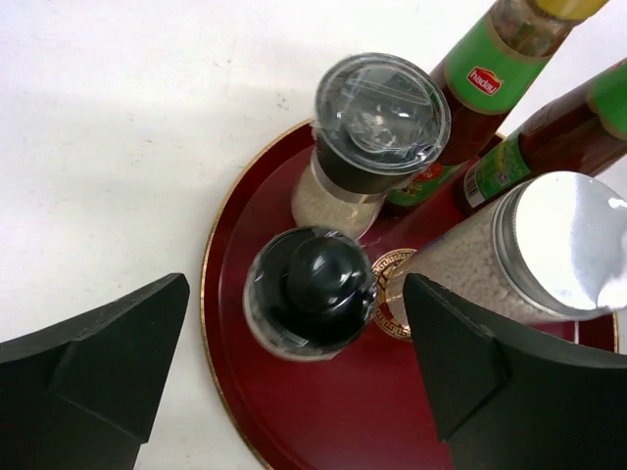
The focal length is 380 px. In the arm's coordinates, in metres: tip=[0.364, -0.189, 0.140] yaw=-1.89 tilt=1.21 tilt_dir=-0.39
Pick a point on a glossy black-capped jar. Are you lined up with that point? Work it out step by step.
Glossy black-capped jar: pixel (310, 289)
Going straight down, the gripper lands at: (294, 283)
Gap right in the image ≈ 0.004 m
Gap up in the image ≈ -0.005 m
Image right, in the arm's axes = (cos(yaw), sin(yaw)) = (cos(-1.89), sin(-1.89)) = (-0.314, -0.949)
Image up, in the arm's axes = (-sin(yaw), cos(yaw)) = (0.949, -0.314)
Move = gap right × image right + gap up × image up = 0.004 × (-0.314, -0.949) + (-0.005) × (0.949, -0.314) = (-0.006, -0.002) m
Goal = tip + move = (0.364, -0.189) + (-0.006, -0.002) = (0.358, -0.191) m
Distance to move = √((-0.006)² + (-0.002)²) = 0.006 m
Lined up (within 0.02 m)? 0.006 < 0.02, so yes
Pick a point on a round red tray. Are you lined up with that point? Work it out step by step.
Round red tray: pixel (354, 410)
Going straight down, the gripper lands at: (294, 283)
Gap right in the image ≈ 0.059 m
Gap up in the image ≈ -0.061 m
Image right, in the arm's axes = (cos(yaw), sin(yaw)) = (cos(-1.89), sin(-1.89)) = (-0.314, -0.949)
Image up, in the arm's axes = (-sin(yaw), cos(yaw)) = (0.949, -0.314)
Move = gap right × image right + gap up × image up = 0.059 × (-0.314, -0.949) + (-0.061) × (0.949, -0.314) = (-0.076, -0.037) m
Goal = tip + move = (0.364, -0.189) + (-0.076, -0.037) = (0.288, -0.226) m
Distance to move = √((-0.076)² + (-0.037)²) = 0.085 m
Lined up (within 0.02 m)? 0.085 ≥ 0.02, so no
